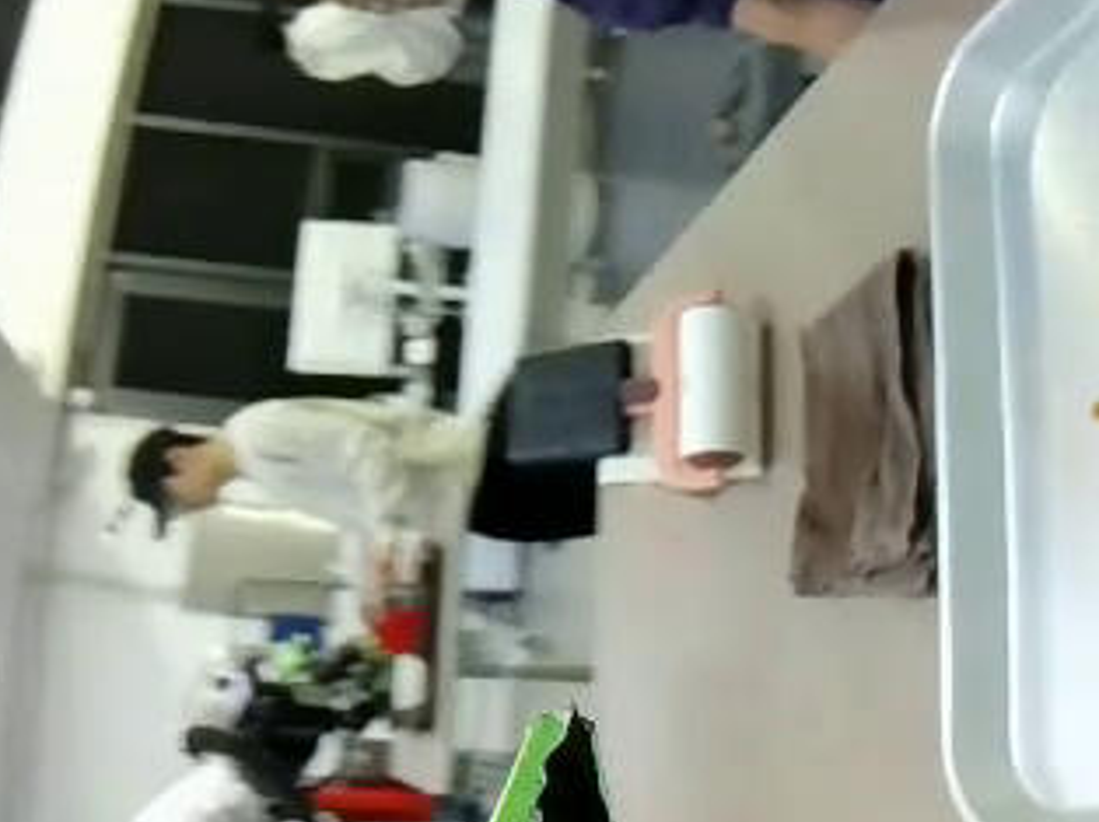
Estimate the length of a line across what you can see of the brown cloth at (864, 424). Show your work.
Actual span ~ 16.9 cm
Edges: (864, 278), (864, 592)
Span in pixels = 592 - 278 = 314 px
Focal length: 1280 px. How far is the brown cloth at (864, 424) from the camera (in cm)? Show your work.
Distance = focal length * actual span / span in pixels = 1280 * 16.9 / 314 = 68.9 cm
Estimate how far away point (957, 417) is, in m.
0.550
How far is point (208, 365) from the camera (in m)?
6.462
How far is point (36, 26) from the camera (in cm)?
597.3
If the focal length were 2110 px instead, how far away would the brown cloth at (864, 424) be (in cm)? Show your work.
Distance = focal length * actual span / span in pixels = 2110 * 16.9 / 314 = 113.6 cm
